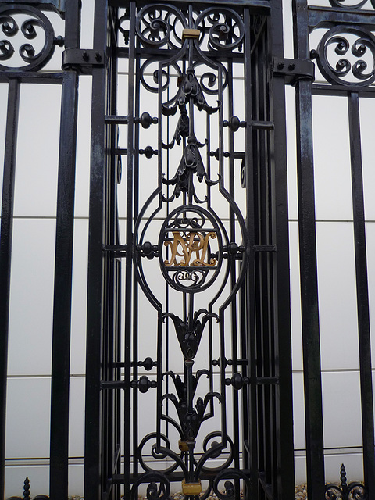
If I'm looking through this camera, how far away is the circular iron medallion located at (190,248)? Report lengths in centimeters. The camera is 160.4 cm from the circular iron medallion located at (190,248).
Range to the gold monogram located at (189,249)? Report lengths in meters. 1.604 m or so.
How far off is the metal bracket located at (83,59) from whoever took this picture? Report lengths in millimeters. Maybe 1610 mm.
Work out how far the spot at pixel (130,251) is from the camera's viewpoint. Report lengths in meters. The depth is 1.594 m.
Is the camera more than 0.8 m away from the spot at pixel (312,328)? Yes.
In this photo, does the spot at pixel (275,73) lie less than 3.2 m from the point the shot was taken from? Yes.
